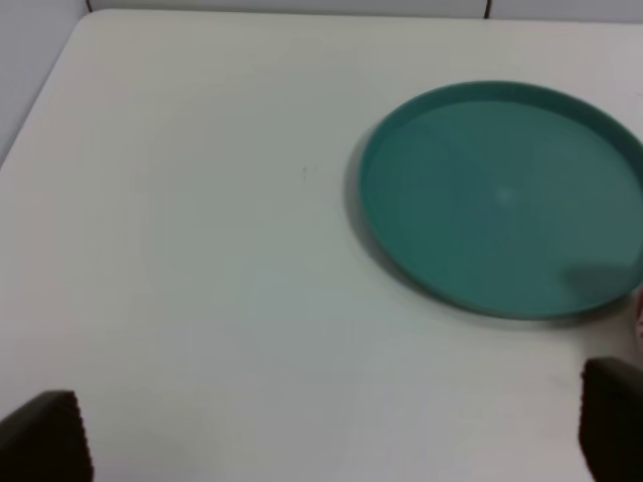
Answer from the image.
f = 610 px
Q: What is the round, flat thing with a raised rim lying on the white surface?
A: It looks like a teal plate.
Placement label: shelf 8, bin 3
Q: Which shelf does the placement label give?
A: Shelf 8
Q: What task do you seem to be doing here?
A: Possibly moving something to or from a plate, though it's unclear.
Q: Measure the straight-line distance from the point at x=213, y=327 to the teal plate at x=502, y=196. Round it. Write numbers in words.
A: twenty-three centimetres
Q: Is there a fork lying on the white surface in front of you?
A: No, there's no fork in view.
